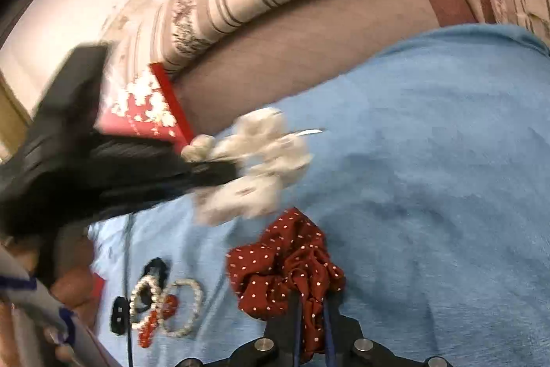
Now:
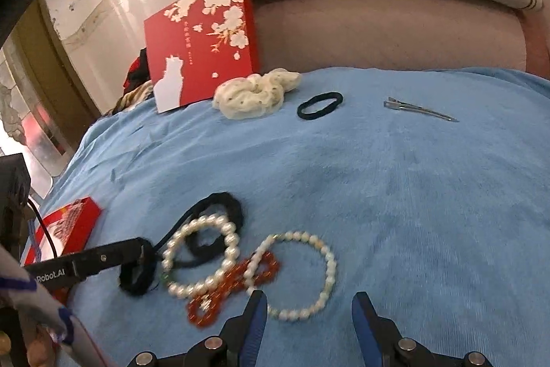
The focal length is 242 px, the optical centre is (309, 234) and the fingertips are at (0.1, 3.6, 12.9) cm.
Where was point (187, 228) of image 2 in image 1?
[139, 286]
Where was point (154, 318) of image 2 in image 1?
[127, 346]
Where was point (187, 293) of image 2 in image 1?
[139, 328]
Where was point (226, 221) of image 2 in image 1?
[152, 279]
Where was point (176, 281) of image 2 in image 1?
[136, 321]
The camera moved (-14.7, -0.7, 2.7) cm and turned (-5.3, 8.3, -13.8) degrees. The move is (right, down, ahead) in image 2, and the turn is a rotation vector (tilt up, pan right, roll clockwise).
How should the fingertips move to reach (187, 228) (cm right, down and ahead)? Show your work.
Match in image 1: (139, 286)
Lens distortion: too large to triangulate
Estimated depth ≈ 17.7 cm
Right of the camera ≈ -9.7 cm
Down from the camera ≈ -0.5 cm
Offset = (right, down, depth) − fingertips = (-9.7, -0.5, 17.7) − (0.1, 3.6, 12.9) = (-9.8, -4.1, 4.8) cm
Would the fingertips close on that exact spot? no
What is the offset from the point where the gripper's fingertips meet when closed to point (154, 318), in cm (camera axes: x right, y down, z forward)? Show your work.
Match in image 1: (127, 346)
Lens distortion: too large to triangulate
Estimated depth ≈ 15.0 cm
Right of the camera ≈ -11.8 cm
Down from the camera ≈ 6.4 cm
Offset = (right, down, depth) − fingertips = (-11.8, 6.4, 15.0) − (0.1, 3.6, 12.9) = (-11.9, 2.8, 2.1) cm
Would the fingertips close on that exact spot? no
